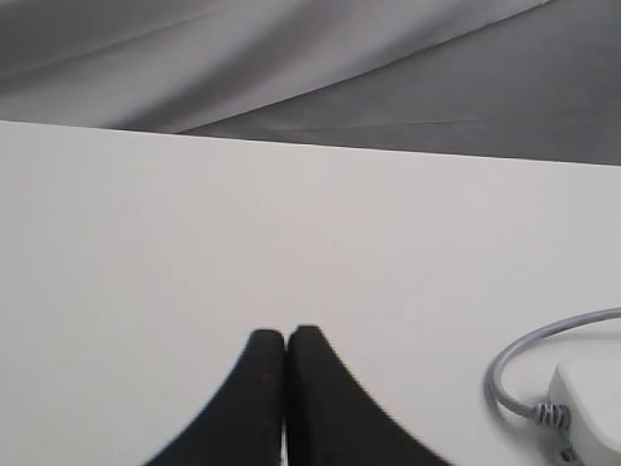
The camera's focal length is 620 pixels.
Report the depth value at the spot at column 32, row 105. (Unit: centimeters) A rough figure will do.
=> 108cm.
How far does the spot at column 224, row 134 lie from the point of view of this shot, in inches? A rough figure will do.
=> 45in.
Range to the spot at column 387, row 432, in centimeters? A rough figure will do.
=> 8cm.
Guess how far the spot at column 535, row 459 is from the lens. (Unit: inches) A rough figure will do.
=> 13in.
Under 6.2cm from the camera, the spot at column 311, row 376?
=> No.
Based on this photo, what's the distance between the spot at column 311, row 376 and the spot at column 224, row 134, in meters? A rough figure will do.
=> 1.08m.
